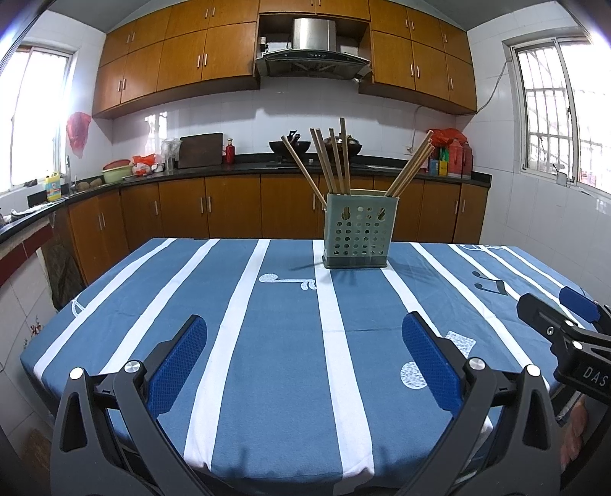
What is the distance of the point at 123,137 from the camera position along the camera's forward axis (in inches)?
66.65

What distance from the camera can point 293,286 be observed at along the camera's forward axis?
1.261ft

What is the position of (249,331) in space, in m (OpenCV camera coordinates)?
(-0.069, 0.105, 0.277)

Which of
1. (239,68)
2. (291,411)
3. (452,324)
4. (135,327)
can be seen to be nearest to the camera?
(291,411)

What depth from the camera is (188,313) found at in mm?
298

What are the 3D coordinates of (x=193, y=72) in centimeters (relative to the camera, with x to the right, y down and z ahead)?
(-85.9, -134.7, 128.2)

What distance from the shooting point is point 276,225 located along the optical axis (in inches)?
62.65

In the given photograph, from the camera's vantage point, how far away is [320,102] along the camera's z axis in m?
1.796

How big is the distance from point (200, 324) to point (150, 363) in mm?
38

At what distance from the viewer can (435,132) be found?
1.842m

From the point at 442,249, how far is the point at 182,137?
214.3 cm

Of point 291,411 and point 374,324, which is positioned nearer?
point 291,411

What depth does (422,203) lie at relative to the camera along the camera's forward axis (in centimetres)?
160.9

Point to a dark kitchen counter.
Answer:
[236,166]

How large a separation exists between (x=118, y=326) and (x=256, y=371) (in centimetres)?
21.7

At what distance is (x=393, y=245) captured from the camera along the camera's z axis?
576 mm

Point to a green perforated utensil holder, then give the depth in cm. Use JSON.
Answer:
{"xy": [359, 231], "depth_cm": 42.7}

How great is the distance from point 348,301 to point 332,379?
149mm

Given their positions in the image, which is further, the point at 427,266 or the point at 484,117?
the point at 484,117
